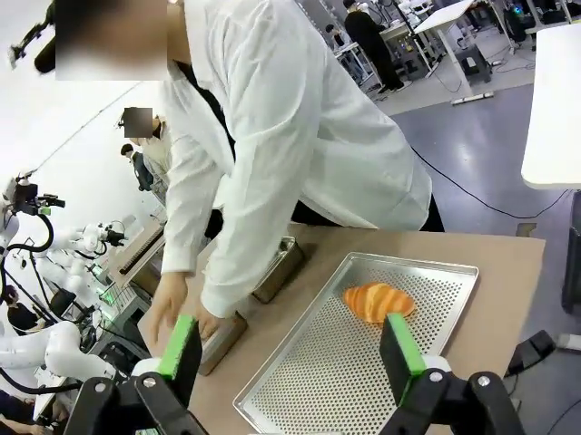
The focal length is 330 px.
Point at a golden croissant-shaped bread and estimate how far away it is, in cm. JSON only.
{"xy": [372, 301], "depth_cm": 51.6}
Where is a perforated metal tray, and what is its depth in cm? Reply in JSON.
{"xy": [323, 382], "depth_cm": 49.6}
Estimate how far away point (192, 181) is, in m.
0.753
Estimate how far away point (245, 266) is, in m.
0.541
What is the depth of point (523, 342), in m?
1.048
